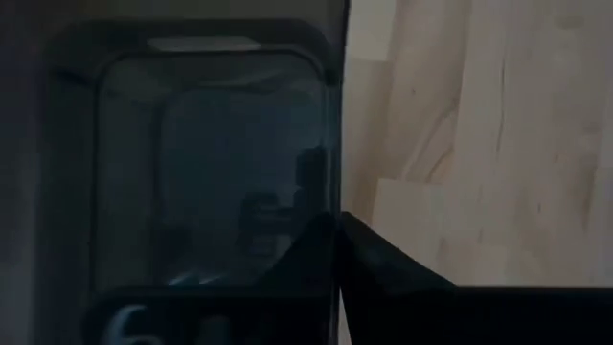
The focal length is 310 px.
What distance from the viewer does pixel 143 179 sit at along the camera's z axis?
21.4 cm

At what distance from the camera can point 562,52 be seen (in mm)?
216

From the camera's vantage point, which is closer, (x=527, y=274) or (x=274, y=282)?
(x=274, y=282)

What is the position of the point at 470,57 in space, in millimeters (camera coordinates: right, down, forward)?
(115, -84, 218)

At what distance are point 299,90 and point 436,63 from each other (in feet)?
0.329

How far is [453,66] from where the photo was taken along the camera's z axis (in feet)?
0.717

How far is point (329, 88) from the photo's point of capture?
20.9cm

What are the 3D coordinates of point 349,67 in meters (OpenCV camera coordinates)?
(0.029, -0.077, 0.221)

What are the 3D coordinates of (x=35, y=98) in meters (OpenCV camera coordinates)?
(-0.196, -0.055, 0.220)

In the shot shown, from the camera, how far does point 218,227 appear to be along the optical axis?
0.702 feet

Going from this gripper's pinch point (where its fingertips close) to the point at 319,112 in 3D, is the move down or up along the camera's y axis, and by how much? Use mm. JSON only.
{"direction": "up", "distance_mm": 61}

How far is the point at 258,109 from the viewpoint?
0.682 ft

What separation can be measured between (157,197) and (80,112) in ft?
0.269

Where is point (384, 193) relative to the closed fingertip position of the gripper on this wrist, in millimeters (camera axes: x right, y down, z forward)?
(43, -6, 110)

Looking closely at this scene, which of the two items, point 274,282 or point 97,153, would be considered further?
point 97,153

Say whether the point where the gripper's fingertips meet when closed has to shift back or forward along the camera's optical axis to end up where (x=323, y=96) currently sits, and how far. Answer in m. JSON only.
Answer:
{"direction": "forward", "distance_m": 0.098}

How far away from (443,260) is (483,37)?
0.526 ft

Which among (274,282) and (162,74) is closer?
(274,282)

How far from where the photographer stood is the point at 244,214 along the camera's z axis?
213 mm

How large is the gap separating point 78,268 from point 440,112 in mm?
274

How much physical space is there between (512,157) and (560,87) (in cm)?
5.9

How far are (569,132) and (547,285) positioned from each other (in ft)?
0.357

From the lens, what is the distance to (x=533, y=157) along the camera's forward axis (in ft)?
0.710

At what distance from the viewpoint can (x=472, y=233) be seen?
0.719 ft

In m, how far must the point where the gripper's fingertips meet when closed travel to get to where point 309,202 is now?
0.101
